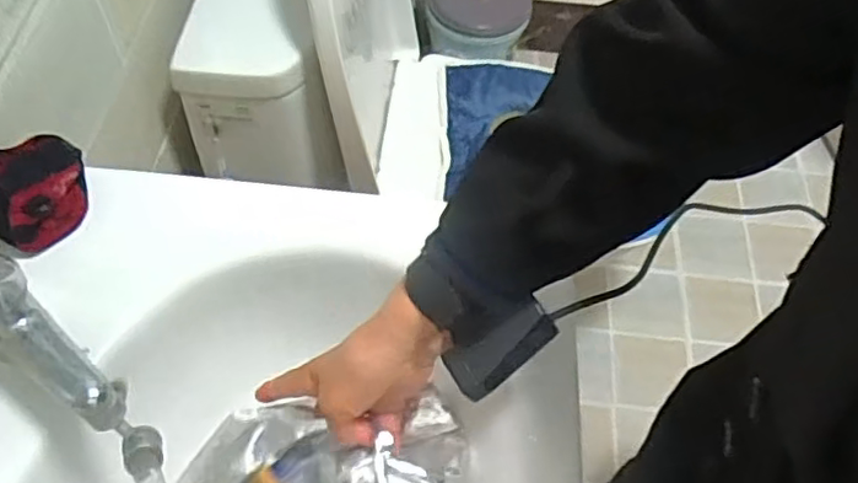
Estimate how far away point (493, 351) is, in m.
0.44
